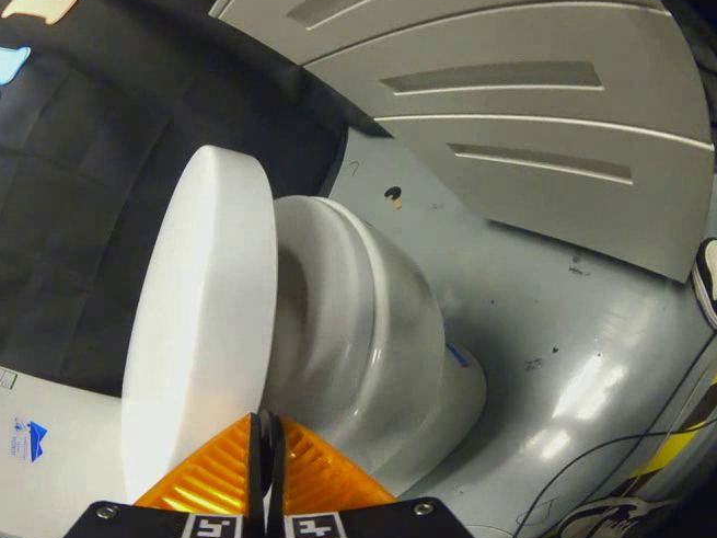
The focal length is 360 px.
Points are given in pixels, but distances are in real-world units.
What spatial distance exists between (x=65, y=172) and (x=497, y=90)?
3.230 feet

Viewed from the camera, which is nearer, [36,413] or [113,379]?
[36,413]

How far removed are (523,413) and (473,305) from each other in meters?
0.211

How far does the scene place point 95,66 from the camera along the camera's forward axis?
633 mm

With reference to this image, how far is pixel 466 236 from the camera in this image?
61.0 centimetres

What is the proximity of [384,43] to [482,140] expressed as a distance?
0.146 m

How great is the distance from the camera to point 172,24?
0.721m

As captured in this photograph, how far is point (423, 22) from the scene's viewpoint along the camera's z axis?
18.6 cm

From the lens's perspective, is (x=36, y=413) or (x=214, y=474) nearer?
(x=214, y=474)

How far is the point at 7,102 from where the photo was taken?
1.655 feet

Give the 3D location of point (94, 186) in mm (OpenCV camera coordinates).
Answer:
(-680, -259, 735)

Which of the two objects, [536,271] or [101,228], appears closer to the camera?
[536,271]

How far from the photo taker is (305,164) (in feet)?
3.567

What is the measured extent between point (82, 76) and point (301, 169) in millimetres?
754

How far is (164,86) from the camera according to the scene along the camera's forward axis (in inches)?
30.39

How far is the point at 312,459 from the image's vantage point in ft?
0.340

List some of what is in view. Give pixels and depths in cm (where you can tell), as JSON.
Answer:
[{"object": "white toilet lid", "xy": [201, 299]}, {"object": "grey floor", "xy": [546, 321], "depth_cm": 46.3}, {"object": "white bowl", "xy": [360, 332]}, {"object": "tank", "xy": [21, 447], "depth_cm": 21.1}]

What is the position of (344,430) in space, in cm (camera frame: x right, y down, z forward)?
(-0.3, 9.4, 16.7)
